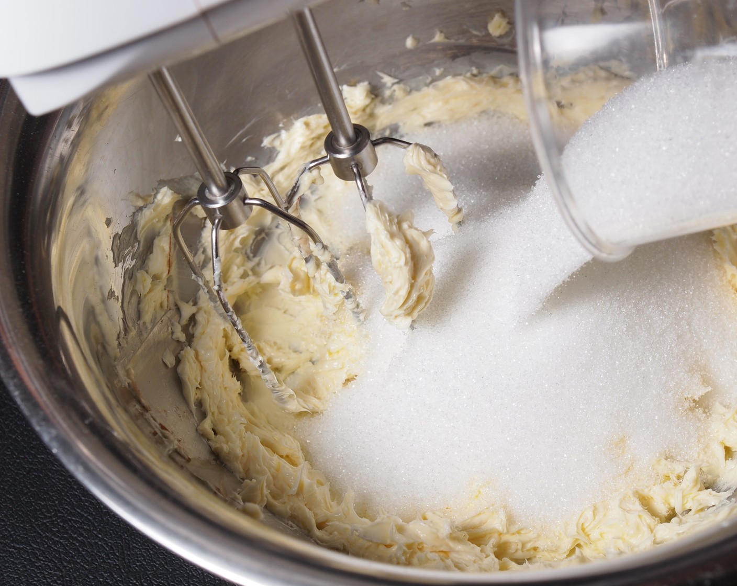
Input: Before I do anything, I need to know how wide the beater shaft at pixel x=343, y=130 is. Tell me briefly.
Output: Around 0.6 cm across.
